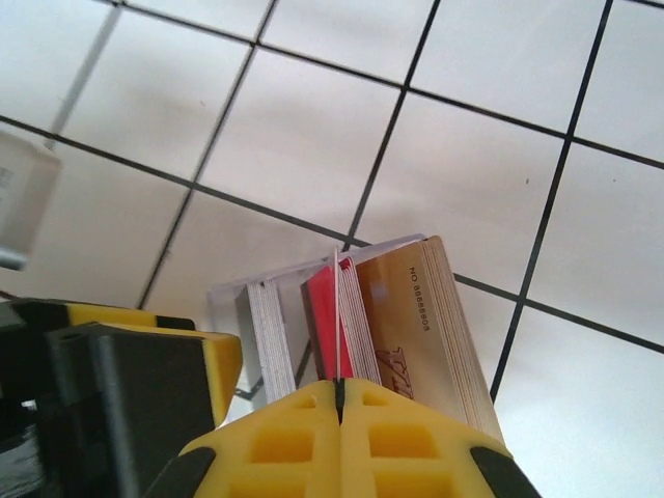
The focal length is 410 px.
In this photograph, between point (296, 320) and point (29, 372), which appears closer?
point (29, 372)

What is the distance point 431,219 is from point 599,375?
12.0cm

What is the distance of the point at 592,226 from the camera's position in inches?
8.91

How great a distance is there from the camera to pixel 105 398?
0.429 feet

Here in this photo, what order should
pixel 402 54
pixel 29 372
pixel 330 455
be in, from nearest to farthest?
pixel 330 455 < pixel 29 372 < pixel 402 54

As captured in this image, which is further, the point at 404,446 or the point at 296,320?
the point at 296,320

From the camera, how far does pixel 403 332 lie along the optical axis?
0.540 ft

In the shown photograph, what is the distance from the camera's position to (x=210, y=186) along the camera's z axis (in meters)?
0.245

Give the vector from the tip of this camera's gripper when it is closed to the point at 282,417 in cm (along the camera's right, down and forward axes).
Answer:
(-1.1, -0.5, -2.1)

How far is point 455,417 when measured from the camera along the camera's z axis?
0.147 m

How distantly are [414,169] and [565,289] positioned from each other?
0.106 m

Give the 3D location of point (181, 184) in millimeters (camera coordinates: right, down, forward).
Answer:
(-91, -42, 246)

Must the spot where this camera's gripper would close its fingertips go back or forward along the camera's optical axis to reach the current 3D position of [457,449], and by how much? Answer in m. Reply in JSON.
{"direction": "back", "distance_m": 0.032}

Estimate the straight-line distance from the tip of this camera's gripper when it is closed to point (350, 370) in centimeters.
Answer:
6.2

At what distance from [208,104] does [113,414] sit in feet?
0.625

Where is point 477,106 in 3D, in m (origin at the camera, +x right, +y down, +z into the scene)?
(0.087, -0.088, 0.243)

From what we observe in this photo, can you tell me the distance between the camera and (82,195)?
24.9 cm

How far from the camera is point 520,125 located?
0.239 metres

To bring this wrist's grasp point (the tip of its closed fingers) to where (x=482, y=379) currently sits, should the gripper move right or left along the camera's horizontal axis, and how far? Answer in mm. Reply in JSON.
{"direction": "right", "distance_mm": 52}

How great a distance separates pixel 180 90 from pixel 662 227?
294mm

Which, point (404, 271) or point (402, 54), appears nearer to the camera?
point (404, 271)

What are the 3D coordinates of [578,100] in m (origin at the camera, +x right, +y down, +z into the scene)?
(0.146, -0.091, 0.240)

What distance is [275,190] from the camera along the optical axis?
242mm

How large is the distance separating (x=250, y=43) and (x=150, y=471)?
0.794 ft

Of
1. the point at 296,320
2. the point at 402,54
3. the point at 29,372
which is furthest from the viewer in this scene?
the point at 402,54

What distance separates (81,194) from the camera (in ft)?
0.818

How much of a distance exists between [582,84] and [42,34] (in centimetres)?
34.7
